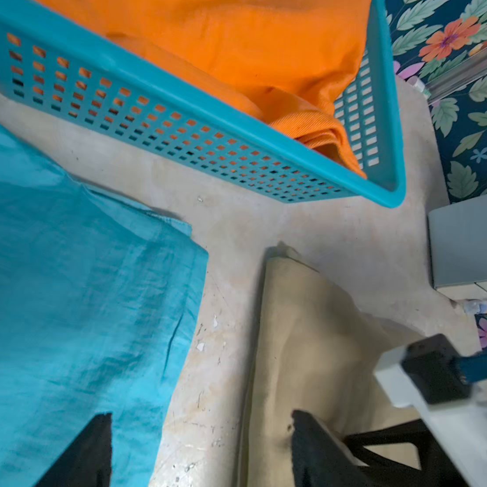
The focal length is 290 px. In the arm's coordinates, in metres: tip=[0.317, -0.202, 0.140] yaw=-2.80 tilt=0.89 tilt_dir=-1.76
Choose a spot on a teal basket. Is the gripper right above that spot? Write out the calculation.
Teal basket: at (55, 67)
Where the gripper would land: (126, 388)
Gap right in the image ≈ -0.060 m
Gap up in the image ≈ 0.149 m
Image right, in the arm's axes = (cos(yaw), sin(yaw)) = (cos(-2.80), sin(-2.80)) = (-0.942, -0.335)
Image up, in the arm's axes = (-sin(yaw), cos(yaw)) = (0.335, -0.942)
Move = gap right × image right + gap up × image up = -0.060 × (-0.942, -0.335) + 0.149 × (0.335, -0.942) = (0.106, -0.120) m
Target = tip + move = (0.317, -0.202) + (0.106, -0.120) = (0.423, -0.322) m
Distance to move = √(0.106² + (-0.120)²) = 0.160 m
Lined up (within 0.02 m)? 0.160 ≥ 0.02, so no
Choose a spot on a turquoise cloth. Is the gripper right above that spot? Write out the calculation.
Turquoise cloth: at (0, 294)
Where the gripper would land: (126, 388)
Gap right in the image ≈ -0.070 m
Gap up in the image ≈ 0.048 m
Image right, in the arm's axes = (cos(yaw), sin(yaw)) = (cos(-2.80), sin(-2.80)) = (-0.942, -0.335)
Image up, in the arm's axes = (-sin(yaw), cos(yaw)) = (0.335, -0.942)
Move = gap right × image right + gap up × image up = -0.070 × (-0.942, -0.335) + 0.048 × (0.335, -0.942) = (0.082, -0.022) m
Target = tip + move = (0.317, -0.202) + (0.082, -0.022) = (0.399, -0.224) m
Distance to move = √(0.082² + (-0.022)²) = 0.085 m
Lined up (within 0.02 m)? 0.085 ≥ 0.02, so no
